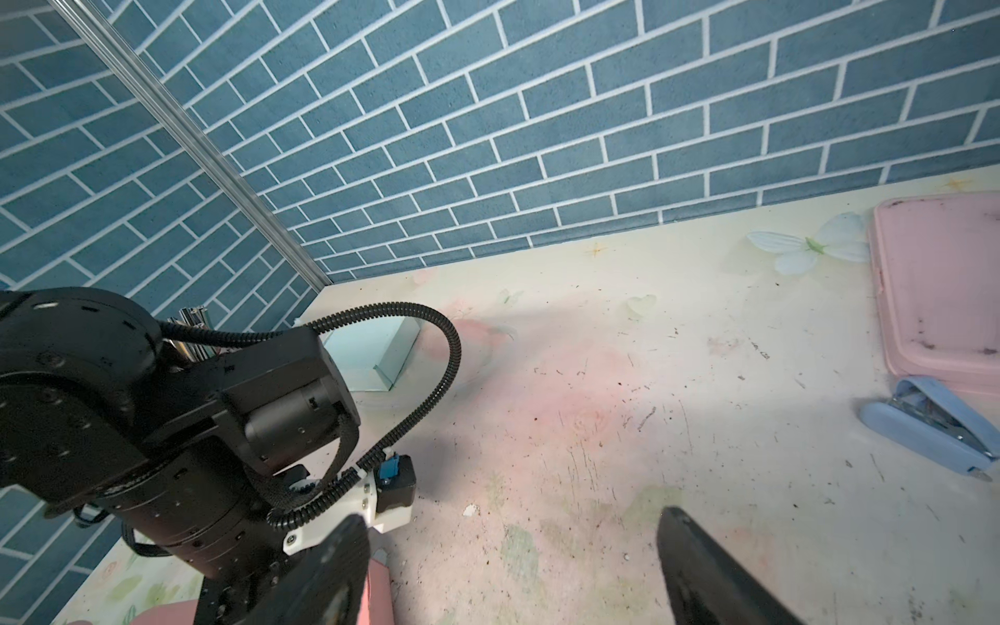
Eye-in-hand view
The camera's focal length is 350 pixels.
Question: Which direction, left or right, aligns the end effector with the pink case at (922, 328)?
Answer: right

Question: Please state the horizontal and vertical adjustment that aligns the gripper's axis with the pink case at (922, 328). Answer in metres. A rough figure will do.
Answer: 0.32 m right and 0.03 m down

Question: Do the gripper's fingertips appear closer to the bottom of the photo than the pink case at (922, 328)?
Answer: yes

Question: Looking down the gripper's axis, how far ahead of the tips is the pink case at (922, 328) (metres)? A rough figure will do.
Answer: 0.17 m

